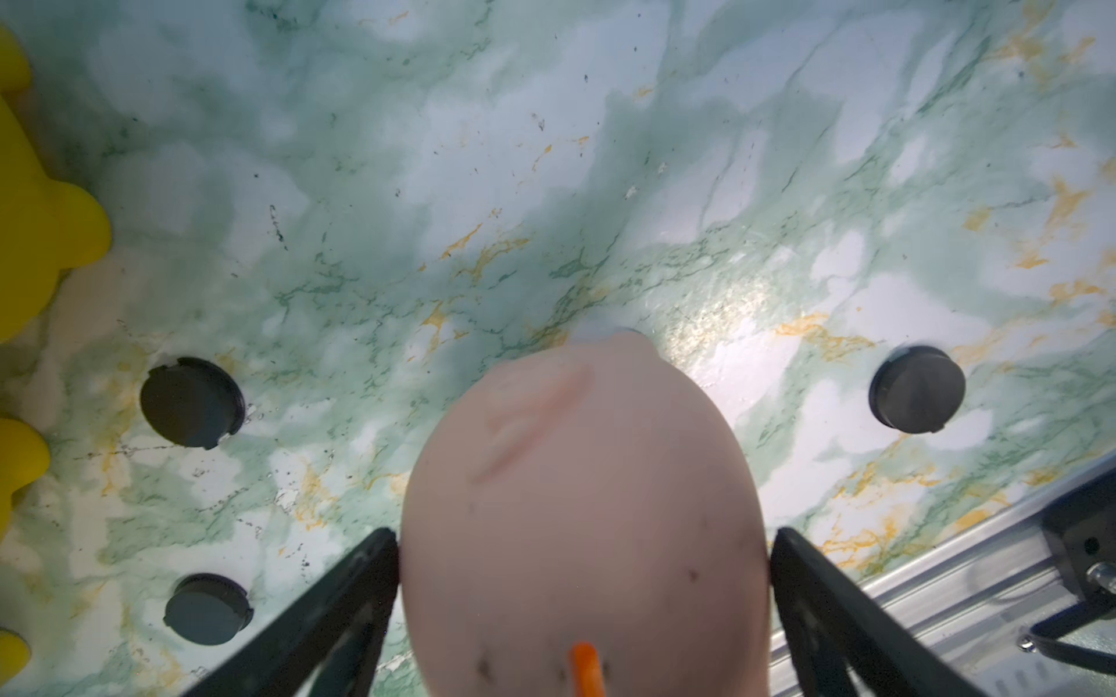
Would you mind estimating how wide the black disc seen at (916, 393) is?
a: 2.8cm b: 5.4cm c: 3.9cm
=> c
